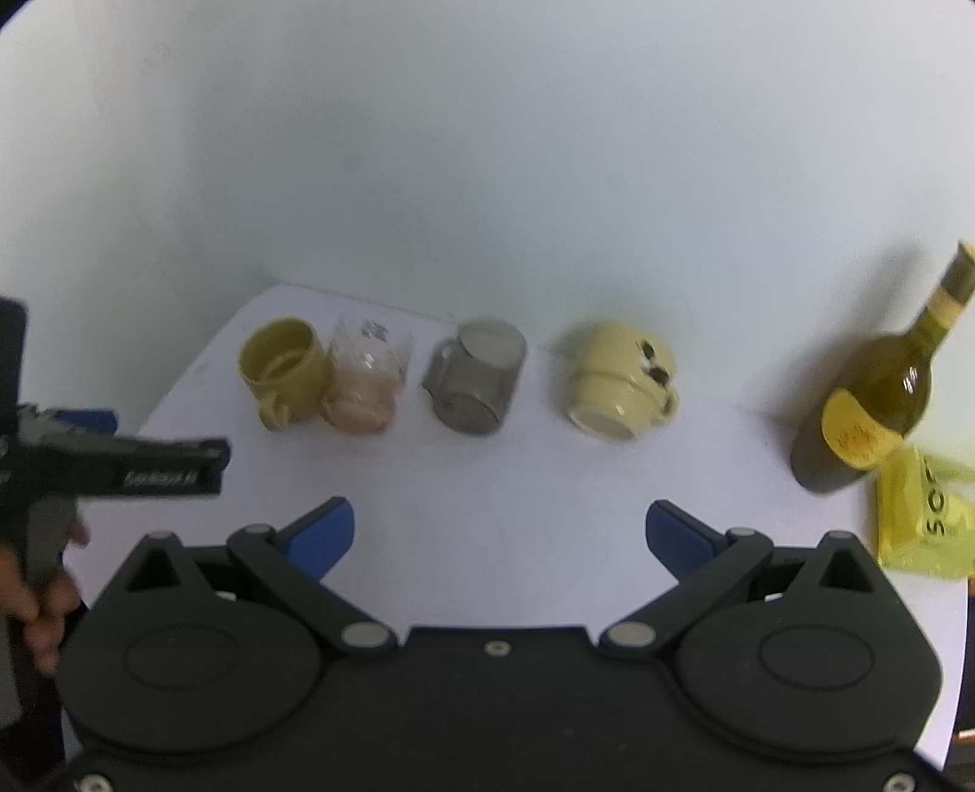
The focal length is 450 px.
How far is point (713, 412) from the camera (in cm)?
40.4
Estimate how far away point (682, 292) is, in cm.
33.9
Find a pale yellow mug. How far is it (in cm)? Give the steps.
Location: (621, 386)
Edge pixels: (611, 438), (641, 330)
Span in pixels = √((641 − 611)² + (438 − 330)²) = 112 px
True span ≈ 8.8 cm
Distance = focal length × true span ÷ span in pixels = 450 × 8.8 ÷ 112 = 35.4 cm
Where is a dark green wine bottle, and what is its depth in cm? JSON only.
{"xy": [875, 403], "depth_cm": 23.2}
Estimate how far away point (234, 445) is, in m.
0.402
